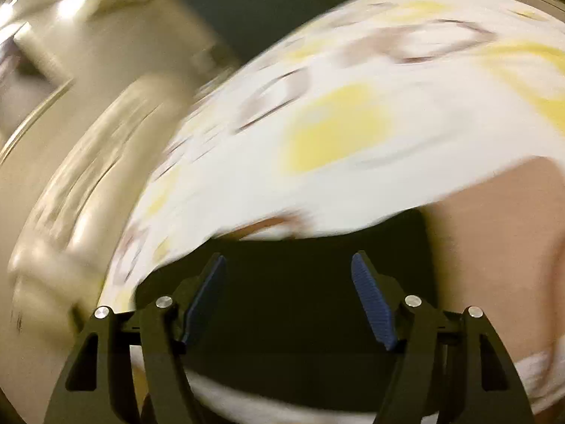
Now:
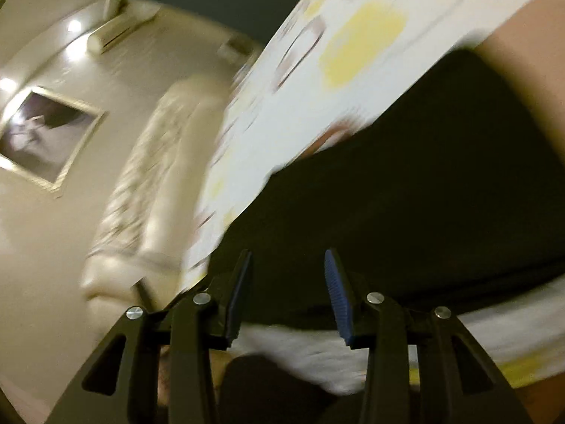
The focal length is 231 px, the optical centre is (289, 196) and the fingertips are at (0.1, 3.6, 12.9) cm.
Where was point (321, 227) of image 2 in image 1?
[256, 310]
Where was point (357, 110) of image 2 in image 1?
[310, 210]
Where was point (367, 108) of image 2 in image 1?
[320, 214]
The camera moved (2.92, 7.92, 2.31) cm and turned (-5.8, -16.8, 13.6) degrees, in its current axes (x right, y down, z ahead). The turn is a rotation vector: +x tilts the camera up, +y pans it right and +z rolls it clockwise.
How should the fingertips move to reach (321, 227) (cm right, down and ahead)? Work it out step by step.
Same point in image 1: (256, 310)
Lens distortion: too large to triangulate
Depth ~ 24.1 cm
Right of the camera = (x - centre x) * depth / focal length = (321 - 289) * 24.1 / 231 = 3.3 cm
Down from the camera = (y - centre y) * depth / focal length = (227 - 196) * 24.1 / 231 = 3.2 cm
Offset = (right, down, depth) - fingertips = (3.3, 3.2, 24.1) - (0.1, 3.6, 12.9) = (3.2, -0.4, 11.2) cm
Between the fingers? no
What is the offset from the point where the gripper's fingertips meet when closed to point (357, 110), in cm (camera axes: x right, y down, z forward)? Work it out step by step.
Same point in image 1: (310, 210)
Lens distortion: too large to triangulate
Depth ~ 26.7 cm
Right of the camera ~ 8.5 cm
Down from the camera ~ -10.8 cm
Offset = (right, down, depth) - fingertips = (8.5, -10.8, 26.7) - (0.1, 3.6, 12.9) = (8.4, -14.4, 13.8) cm
Between the fingers? no
